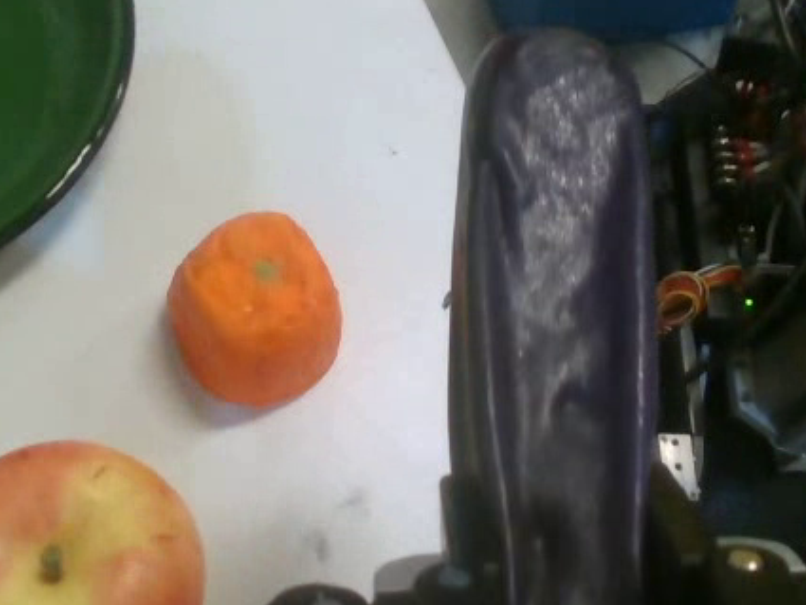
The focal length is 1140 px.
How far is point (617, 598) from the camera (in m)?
0.159
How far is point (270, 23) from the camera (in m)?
0.474
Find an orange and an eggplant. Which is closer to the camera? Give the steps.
Orange: pixel (255, 310), depth ≈ 37.6 cm
Eggplant: pixel (554, 363), depth ≈ 17.0 cm
Comparison: 17.0 < 37.6
Answer: eggplant
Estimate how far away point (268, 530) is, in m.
0.398
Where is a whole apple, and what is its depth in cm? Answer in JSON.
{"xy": [57, 583], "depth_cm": 31.4}
